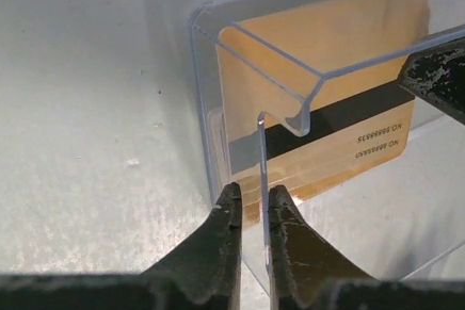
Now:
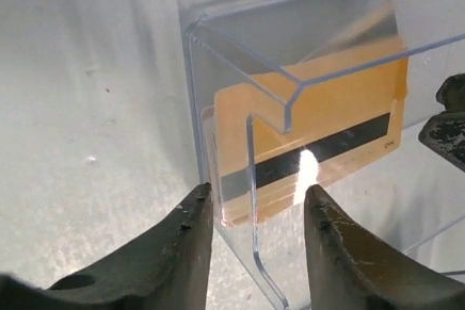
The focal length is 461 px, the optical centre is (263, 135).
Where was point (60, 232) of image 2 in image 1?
[92, 237]
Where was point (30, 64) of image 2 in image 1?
[88, 59]
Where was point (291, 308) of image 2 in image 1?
out of view
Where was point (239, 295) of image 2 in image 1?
out of view
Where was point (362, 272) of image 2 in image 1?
on the gripper
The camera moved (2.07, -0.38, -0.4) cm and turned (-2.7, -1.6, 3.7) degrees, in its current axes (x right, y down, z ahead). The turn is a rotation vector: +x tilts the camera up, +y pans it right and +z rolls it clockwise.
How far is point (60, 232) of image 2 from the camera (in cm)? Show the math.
In image 1: (92, 237)
Lens distortion: small
With the camera's turn undone = (92, 237) rotated by (2.7, 1.6, -3.7) degrees = (114, 224)
Parallax in x = 114 - 60 = 54 px
Pixels from centre = 114 - 263 = -149 px
Depth = (focal length * move right - pixels from centre * move ahead) / parallax = (461 * 2.07 - (-149) * (-0.4)) / 54 = (954.27 - 59.6) / 54 = 894.67 / 54 = 16.6 cm
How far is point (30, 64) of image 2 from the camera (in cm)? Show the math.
In image 1: (88, 59)
Lens distortion: small
With the camera's turn undone = (88, 59) rotated by (2.7, 1.6, -3.7) degrees = (96, 48)
Parallax in x = 96 - 30 = 66 px
Pixels from centre = 96 - 263 = -167 px
Depth = (focal length * move right - pixels from centre * move ahead) / parallax = (461 * 2.07 - (-167) * (-0.4)) / 66 = (954.27 - 66.8) / 66 = 887.47 / 66 = 13.4 cm
